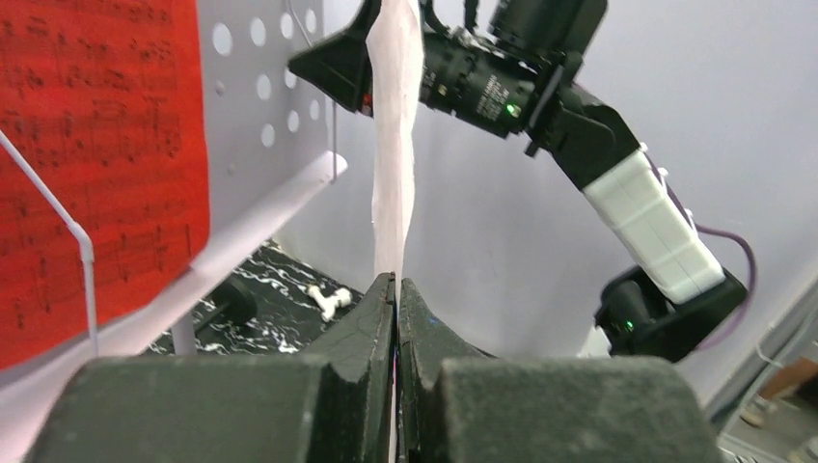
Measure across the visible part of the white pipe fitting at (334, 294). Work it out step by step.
Real size ~ 6.8 cm
Opposite edges: (318, 304), (345, 288)
Size in the image = sqrt((345 - 318)**2 + (304 - 288)**2) = 31 px
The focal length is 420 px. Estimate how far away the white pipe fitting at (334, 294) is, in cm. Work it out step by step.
Distance = focal length * real size / size in the image = 420 * 6.8 / 31 = 92.1 cm
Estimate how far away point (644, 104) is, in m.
0.608
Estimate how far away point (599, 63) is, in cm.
61.5
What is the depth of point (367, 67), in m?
0.345
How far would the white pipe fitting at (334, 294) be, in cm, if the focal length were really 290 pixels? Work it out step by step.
Distance = focal length * real size / size in the image = 290 * 6.8 / 31 = 63.6 cm
